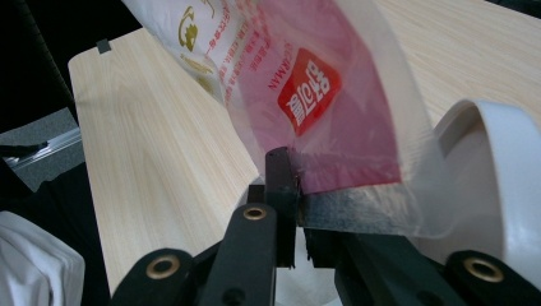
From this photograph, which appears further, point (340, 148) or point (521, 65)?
point (521, 65)

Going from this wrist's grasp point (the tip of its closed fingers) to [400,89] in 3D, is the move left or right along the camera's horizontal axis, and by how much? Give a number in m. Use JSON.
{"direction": "right", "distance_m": 0.020}

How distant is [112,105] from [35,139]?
1.232 m

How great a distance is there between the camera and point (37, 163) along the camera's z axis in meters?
1.192

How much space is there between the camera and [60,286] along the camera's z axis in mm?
273

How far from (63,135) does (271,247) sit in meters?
1.525

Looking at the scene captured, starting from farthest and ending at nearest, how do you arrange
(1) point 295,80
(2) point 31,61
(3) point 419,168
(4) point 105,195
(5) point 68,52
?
(2) point 31,61 > (5) point 68,52 > (4) point 105,195 > (1) point 295,80 > (3) point 419,168

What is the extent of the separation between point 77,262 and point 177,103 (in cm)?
21.5

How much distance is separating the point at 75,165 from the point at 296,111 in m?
1.349

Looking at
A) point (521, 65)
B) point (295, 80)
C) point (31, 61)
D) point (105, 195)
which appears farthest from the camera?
point (31, 61)

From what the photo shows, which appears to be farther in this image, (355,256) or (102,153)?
(102,153)

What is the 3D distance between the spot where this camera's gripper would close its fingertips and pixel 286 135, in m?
0.016

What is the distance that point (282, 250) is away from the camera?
0.275 ft

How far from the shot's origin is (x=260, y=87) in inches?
4.82

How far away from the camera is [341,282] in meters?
0.077

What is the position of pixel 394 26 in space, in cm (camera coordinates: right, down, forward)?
(18.4, -18.7, 40.2)

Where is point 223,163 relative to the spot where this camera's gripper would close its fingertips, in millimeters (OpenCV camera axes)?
(-58, 3, 188)

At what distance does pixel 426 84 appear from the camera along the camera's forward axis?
32.5 centimetres

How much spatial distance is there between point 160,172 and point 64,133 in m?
1.275

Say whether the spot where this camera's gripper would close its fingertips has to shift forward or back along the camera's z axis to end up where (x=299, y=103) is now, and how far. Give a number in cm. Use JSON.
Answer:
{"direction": "back", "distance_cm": 2.0}

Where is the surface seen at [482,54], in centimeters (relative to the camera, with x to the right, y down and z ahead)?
(26.6, -12.4, 34.2)

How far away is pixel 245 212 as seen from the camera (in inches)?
2.97

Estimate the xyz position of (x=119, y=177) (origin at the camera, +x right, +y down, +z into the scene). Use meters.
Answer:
(-0.168, 0.027, 0.309)

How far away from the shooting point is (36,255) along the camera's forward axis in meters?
0.288

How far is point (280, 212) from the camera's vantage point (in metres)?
0.082

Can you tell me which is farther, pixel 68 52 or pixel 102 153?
pixel 68 52

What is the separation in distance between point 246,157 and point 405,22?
0.316 m
